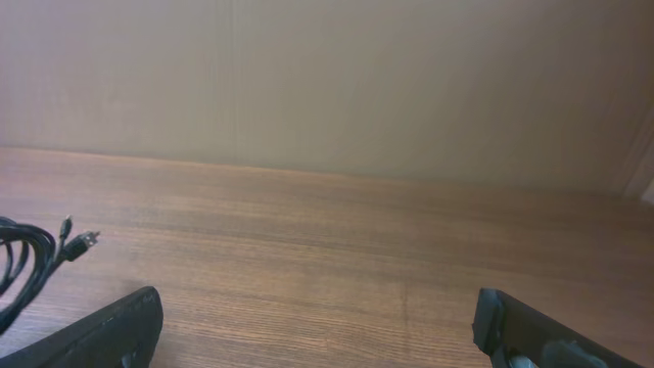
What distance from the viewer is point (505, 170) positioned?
621 mm

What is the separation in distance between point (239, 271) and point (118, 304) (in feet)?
1.028

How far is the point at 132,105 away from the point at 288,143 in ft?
1.009

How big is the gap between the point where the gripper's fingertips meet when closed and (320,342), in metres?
0.233

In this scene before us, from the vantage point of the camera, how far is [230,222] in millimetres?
472

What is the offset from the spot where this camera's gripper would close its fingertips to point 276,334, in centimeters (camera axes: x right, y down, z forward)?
(-4.3, 10.5, 21.0)

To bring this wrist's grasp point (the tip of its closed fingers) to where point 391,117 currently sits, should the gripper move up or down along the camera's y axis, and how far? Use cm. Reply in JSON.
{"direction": "up", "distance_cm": 15.5}

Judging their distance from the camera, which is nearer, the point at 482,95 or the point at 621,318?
the point at 621,318

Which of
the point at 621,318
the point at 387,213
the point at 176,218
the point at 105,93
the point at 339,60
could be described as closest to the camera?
the point at 621,318

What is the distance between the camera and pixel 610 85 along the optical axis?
1.776ft

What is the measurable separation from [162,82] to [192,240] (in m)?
0.339

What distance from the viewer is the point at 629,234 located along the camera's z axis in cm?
49.6

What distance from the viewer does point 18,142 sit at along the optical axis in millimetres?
683

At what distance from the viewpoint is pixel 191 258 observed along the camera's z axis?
0.396 m

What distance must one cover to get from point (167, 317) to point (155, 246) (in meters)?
0.123

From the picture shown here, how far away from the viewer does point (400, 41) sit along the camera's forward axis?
21.43 inches

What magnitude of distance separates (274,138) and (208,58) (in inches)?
7.08

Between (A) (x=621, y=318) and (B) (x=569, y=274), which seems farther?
(B) (x=569, y=274)

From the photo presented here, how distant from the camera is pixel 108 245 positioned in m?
0.408

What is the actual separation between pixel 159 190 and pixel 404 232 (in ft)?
1.294

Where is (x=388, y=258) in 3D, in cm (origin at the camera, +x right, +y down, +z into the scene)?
(8.2, 9.4, 41.5)

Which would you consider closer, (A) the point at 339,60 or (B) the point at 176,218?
(B) the point at 176,218

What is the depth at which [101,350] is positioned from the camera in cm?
6.9

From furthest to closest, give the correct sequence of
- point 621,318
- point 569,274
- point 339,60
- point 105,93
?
point 105,93 > point 339,60 > point 569,274 > point 621,318

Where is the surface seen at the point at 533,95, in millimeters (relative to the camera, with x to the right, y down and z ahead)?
(359, -150, 560)

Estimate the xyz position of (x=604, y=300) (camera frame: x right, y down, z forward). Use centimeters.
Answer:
(31.5, 13.1, 36.8)

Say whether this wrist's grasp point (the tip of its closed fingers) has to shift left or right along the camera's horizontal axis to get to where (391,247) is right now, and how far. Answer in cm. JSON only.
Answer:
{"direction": "right", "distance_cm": 9.0}
